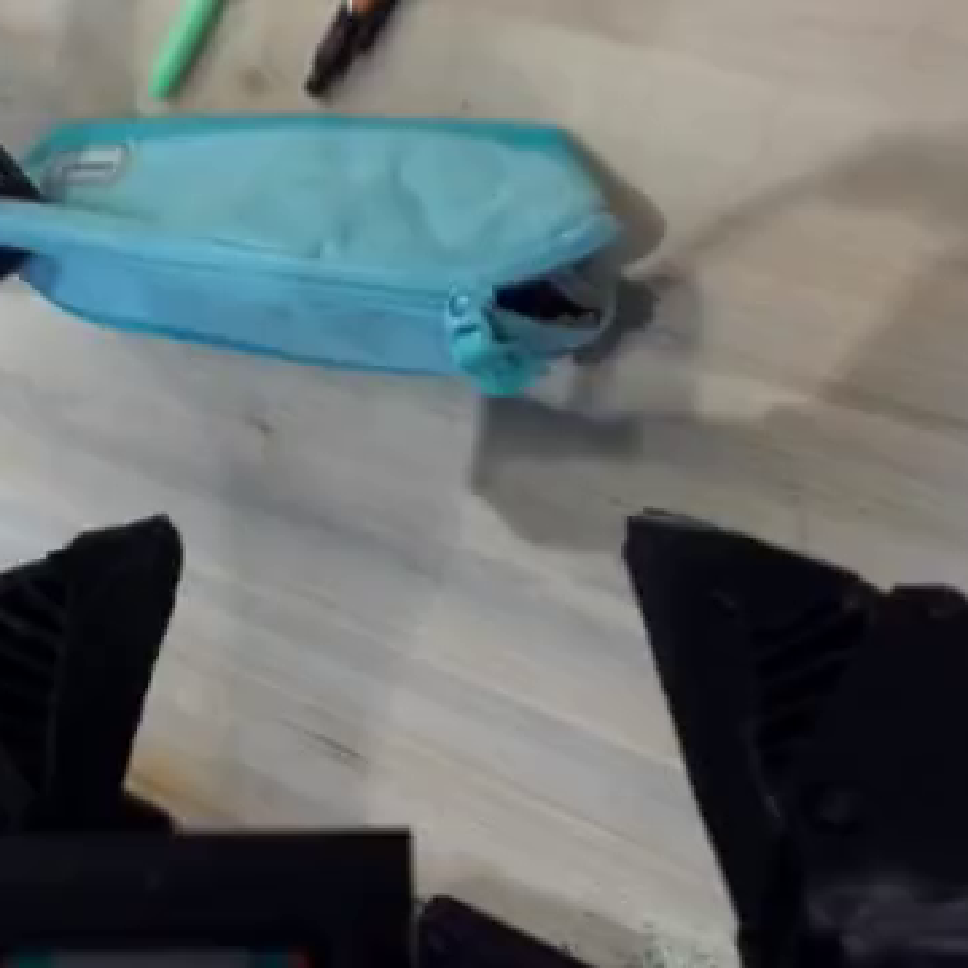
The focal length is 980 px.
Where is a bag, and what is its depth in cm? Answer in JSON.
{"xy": [380, 243], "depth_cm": 27.1}
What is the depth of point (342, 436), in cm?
38.1
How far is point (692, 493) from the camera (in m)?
0.336
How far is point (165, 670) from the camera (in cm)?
44.0
